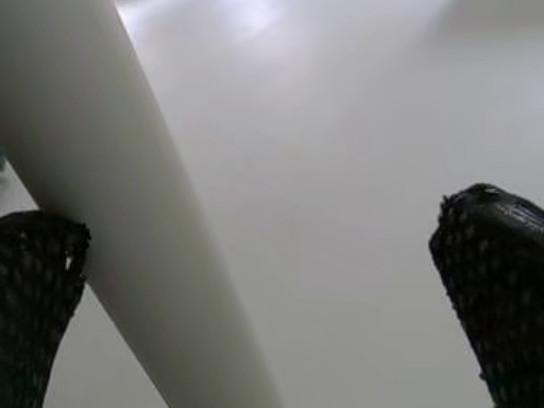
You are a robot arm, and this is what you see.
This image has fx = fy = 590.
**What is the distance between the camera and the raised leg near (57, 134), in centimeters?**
8.6 cm

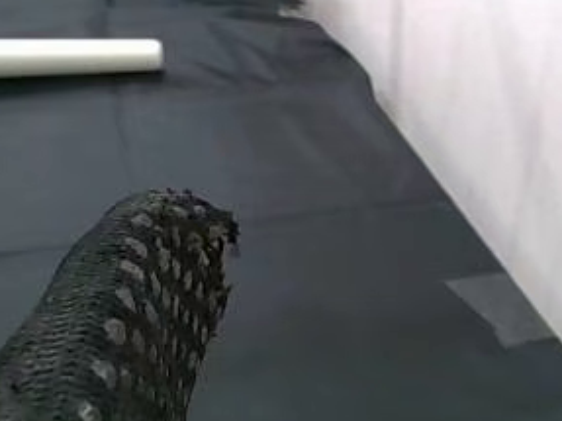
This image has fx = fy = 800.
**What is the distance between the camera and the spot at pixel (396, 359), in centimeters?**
39.4 cm

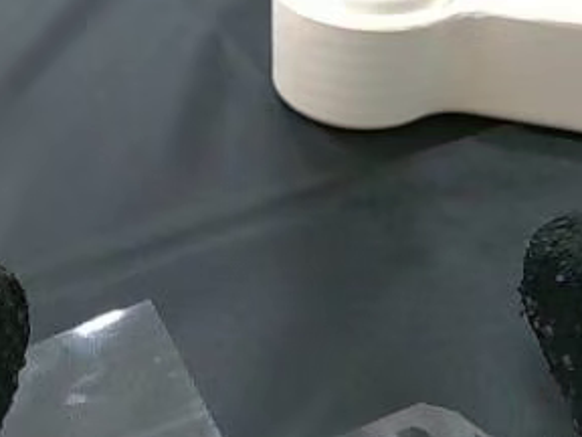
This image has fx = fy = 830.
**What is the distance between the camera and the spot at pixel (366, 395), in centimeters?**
16.5 cm

